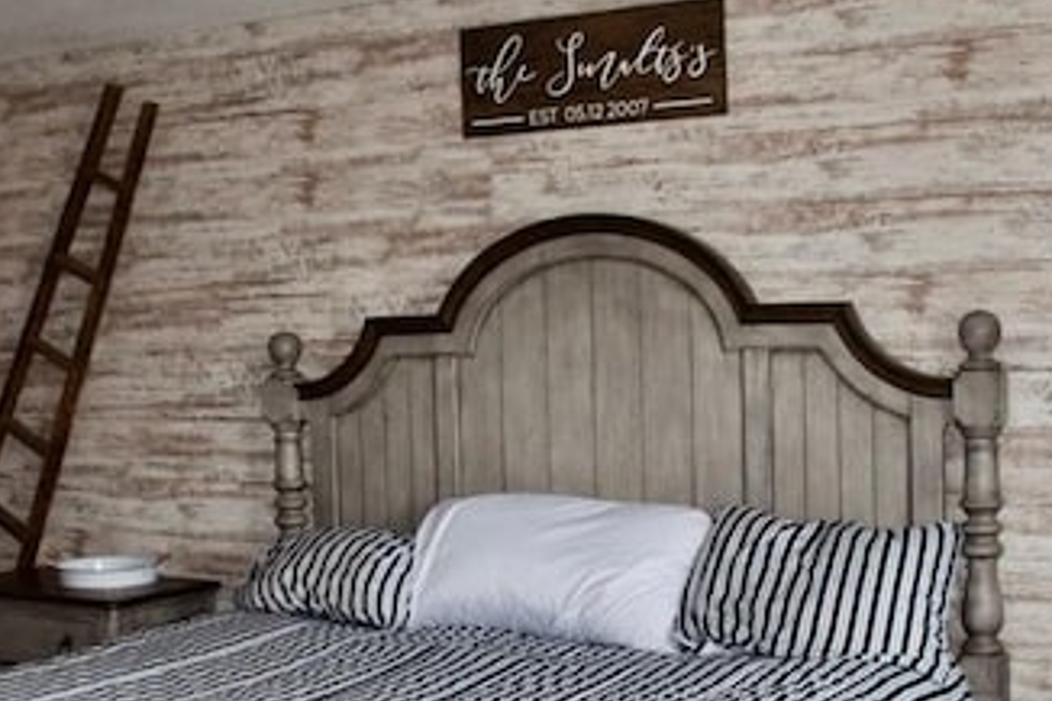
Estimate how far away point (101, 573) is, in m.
4.559
